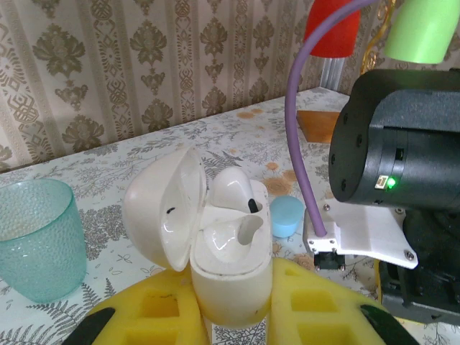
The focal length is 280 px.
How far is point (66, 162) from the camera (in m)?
0.456
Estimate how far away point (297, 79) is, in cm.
18.1
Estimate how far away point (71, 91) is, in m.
0.449
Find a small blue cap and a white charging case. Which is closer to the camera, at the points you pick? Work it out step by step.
Small blue cap: at (287, 215), depth ≈ 33.6 cm
White charging case: at (228, 248), depth ≈ 7.1 cm
Depths: 7.1 < 33.6
Closer to the camera: white charging case
